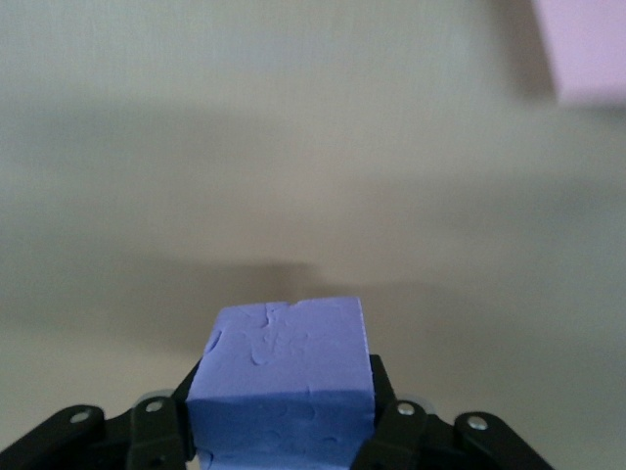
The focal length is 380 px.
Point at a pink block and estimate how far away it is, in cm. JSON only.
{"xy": [583, 31], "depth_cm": 16.6}
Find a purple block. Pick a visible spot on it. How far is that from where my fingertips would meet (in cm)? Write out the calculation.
Where the fingertips would meet: at (292, 382), depth ~ 16.4 cm
Purple block: at (281, 399), depth ~ 11.0 cm
Forward = object depth - fingertip depth = 11.0 - 16.4 = -5.4 cm
Right of the fingertips ~ 0.0 cm
Down from the fingertips ~ -1.6 cm
Distance = sqrt(forward**2 + right**2 + down**2) = sqrt((-5.4)**2 + 0.0**2 + (-1.6)**2) = 5.6 cm
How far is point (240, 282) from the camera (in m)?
0.219
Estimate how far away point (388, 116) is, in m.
0.185
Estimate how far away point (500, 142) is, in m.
0.188
